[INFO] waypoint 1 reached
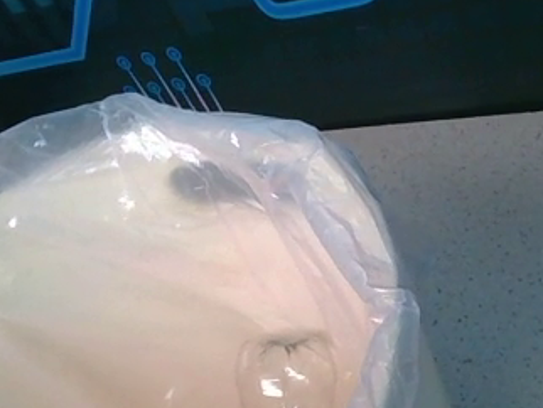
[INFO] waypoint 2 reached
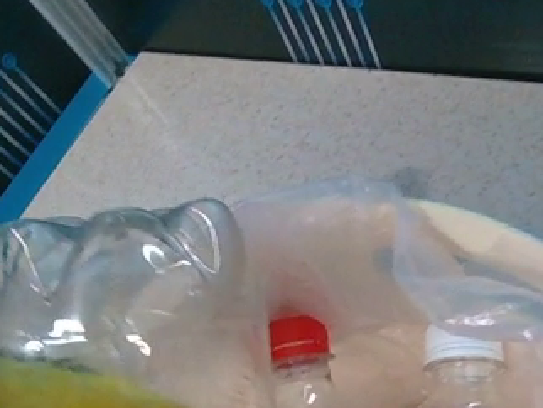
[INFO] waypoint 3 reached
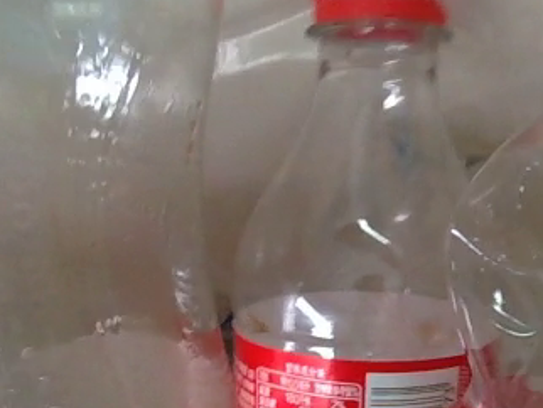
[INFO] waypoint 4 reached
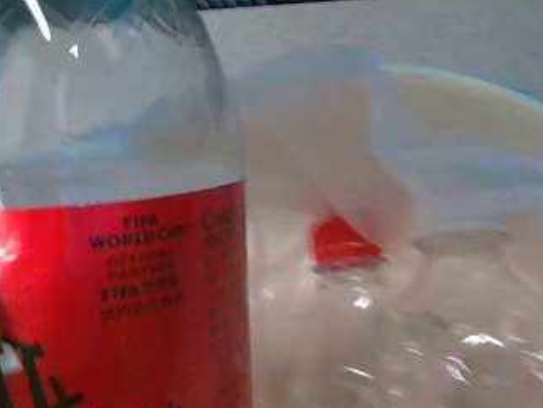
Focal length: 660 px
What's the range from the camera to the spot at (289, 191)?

It's 9.6 in away.

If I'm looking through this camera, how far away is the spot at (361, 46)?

Maybe 24.8 in.

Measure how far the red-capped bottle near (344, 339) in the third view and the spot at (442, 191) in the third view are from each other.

~1.5 in

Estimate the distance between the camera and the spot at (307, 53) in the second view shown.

Maybe 29.8 in.

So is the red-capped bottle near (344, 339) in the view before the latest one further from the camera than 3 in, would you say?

yes

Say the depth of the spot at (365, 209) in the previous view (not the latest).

Somewhere near 5.3 in.

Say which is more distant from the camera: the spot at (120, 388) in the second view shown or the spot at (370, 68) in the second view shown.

I'd go with the spot at (370, 68) in the second view shown.

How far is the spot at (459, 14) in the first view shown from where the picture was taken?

Close to 23.8 in.

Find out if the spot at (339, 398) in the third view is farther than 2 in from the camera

yes

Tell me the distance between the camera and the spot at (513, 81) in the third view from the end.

24.5 in, roughly.

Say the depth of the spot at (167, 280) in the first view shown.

14.1 in from the camera.

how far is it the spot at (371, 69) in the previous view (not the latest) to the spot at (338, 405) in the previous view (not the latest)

2.7 in or so.

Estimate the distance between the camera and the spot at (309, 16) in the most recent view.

26.8 in.

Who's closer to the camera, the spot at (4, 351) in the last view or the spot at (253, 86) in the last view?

The spot at (4, 351) in the last view sits closer.

